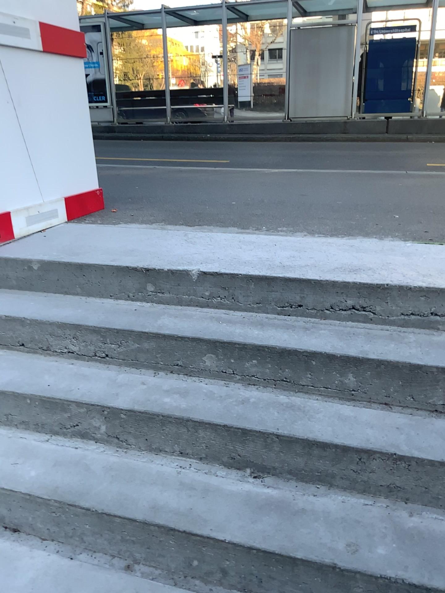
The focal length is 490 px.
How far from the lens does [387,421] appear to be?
1563 millimetres

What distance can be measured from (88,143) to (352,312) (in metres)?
2.26

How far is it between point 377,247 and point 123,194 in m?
2.16

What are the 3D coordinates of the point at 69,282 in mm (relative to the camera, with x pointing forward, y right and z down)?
(2271, -703, -34)

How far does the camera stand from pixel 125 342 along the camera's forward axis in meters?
1.96

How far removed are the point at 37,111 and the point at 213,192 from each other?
4.70ft

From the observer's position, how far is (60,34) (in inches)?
113

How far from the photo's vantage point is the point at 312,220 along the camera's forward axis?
9.77ft

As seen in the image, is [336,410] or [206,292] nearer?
[336,410]

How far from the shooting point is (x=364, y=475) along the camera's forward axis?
4.92 ft

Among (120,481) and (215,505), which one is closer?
(215,505)

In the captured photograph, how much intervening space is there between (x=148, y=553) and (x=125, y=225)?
1754mm

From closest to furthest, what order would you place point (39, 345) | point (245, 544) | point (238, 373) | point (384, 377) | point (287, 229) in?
point (245, 544) → point (384, 377) → point (238, 373) → point (39, 345) → point (287, 229)

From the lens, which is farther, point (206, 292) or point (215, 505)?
point (206, 292)

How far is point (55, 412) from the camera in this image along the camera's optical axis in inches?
71.1

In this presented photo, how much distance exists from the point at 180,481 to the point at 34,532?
19.8 inches

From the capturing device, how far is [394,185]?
416 cm

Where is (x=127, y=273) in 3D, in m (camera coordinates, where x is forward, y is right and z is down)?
(2.19, -0.42, -0.07)

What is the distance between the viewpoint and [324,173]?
462 cm

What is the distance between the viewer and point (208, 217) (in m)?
2.96

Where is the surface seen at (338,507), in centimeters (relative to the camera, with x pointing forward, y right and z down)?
(145, 35, 64)

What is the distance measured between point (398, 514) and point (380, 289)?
81cm

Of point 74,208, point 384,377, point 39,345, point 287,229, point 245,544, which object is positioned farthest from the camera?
point 74,208
